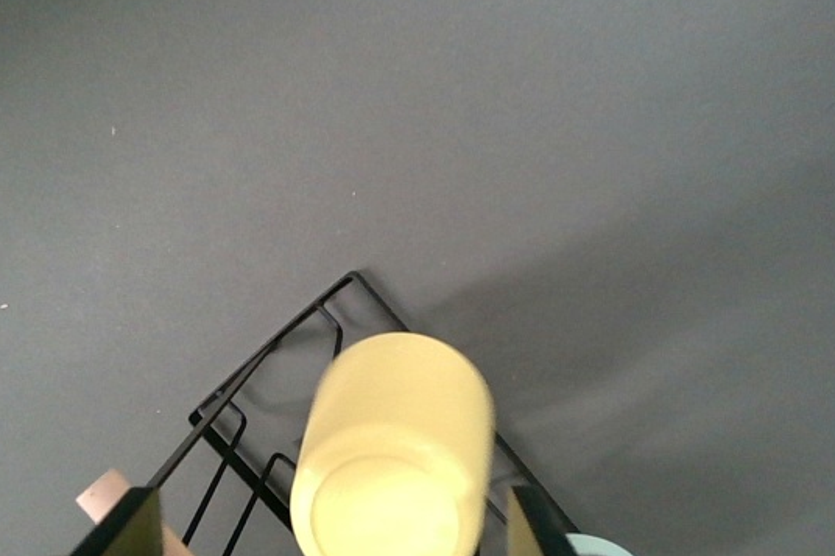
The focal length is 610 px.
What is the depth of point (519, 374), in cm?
33.3
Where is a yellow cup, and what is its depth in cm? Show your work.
Position in the image: (387, 505)
Edges: (299, 455), (488, 480)
Size in pixels = sqrt((488 - 299)^2 + (480 - 455)^2) = 191 px
Actual size: about 6.2 cm
Depth = focal length * actual size / size in pixels = 610 * 6.2 / 191 = 19.8 cm
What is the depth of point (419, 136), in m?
0.312
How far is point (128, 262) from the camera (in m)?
0.344
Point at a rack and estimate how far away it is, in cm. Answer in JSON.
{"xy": [349, 310], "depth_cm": 33.6}
